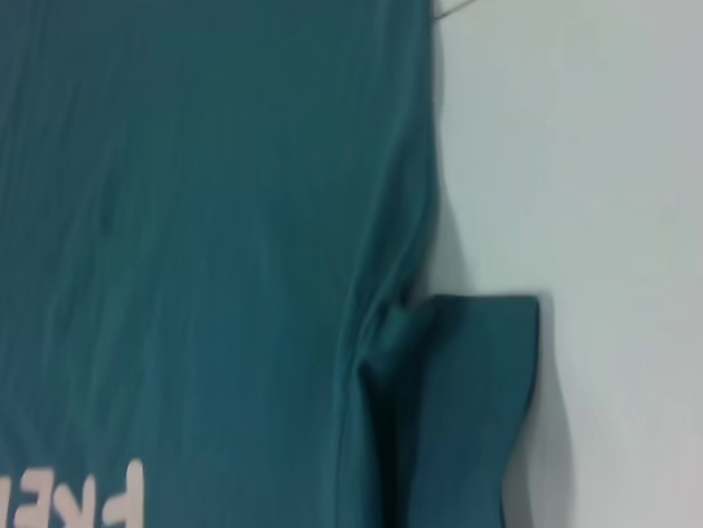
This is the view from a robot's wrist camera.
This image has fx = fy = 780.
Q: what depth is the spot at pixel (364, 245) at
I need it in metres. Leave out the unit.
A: 0.359
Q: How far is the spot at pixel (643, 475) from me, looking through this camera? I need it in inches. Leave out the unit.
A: 10.6
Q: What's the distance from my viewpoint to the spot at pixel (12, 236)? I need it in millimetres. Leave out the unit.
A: 551
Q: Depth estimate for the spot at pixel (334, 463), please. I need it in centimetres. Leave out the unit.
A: 33.5
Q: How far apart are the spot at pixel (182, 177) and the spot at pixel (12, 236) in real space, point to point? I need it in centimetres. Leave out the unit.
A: 16.7
